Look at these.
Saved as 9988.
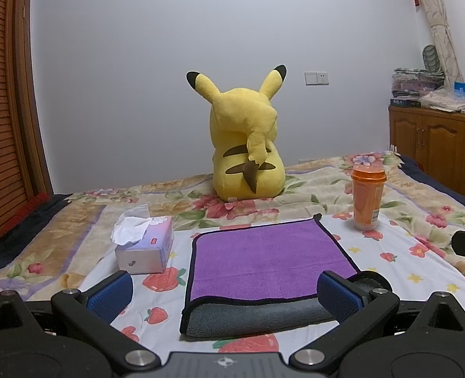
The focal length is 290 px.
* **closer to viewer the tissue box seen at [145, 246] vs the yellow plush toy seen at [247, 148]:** The tissue box
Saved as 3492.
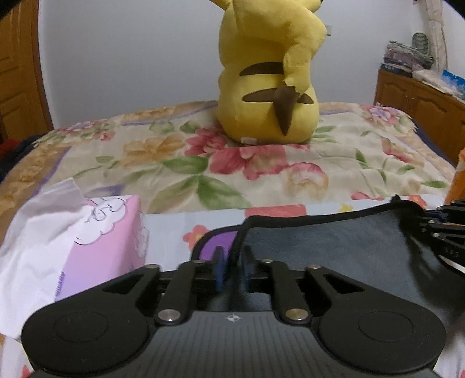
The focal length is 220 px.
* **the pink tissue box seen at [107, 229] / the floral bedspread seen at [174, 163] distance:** 25 cm
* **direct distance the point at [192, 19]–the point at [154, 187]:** 124 cm
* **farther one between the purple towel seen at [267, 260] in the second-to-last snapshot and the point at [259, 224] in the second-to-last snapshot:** The point at [259, 224] in the second-to-last snapshot
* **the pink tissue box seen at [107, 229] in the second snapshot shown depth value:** 14 cm
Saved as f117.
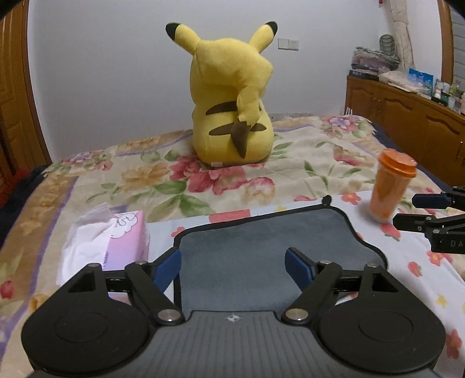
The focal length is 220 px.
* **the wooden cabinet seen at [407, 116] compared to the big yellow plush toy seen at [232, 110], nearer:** The big yellow plush toy
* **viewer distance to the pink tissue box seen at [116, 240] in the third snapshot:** 26 cm
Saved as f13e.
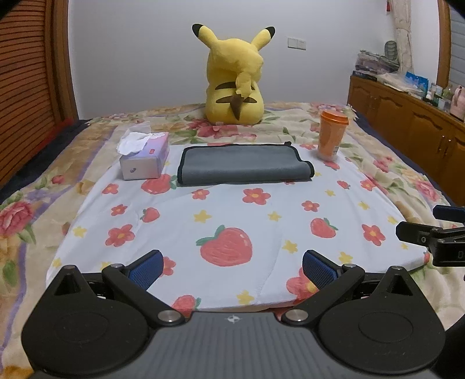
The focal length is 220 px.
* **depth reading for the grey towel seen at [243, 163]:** 48 cm
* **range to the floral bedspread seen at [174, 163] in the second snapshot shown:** 38 cm
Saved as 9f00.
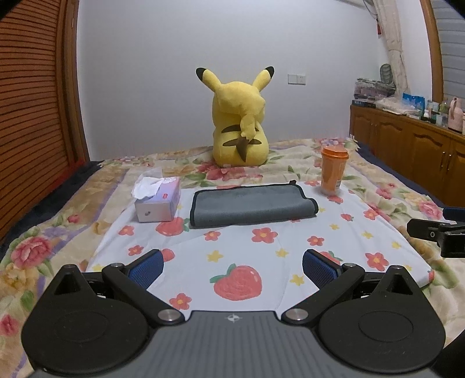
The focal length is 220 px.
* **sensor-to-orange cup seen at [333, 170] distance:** 55 cm
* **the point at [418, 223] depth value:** 15 cm
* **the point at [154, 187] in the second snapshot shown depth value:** 32 cm
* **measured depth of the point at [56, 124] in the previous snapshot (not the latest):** 65 cm
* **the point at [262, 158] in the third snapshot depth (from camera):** 59 cm
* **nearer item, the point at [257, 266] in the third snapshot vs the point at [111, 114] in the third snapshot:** The point at [257, 266] in the third snapshot
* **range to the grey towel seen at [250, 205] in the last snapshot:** 52 cm
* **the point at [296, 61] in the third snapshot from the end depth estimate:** 135 cm
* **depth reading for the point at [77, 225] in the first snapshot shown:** 75 cm
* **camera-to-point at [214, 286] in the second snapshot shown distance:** 9 cm
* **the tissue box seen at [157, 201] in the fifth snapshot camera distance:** 47 cm
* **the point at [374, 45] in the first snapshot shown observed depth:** 174 cm
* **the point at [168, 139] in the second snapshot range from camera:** 47 cm
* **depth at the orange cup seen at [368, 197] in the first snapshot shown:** 57 cm
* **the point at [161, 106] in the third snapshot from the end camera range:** 134 cm
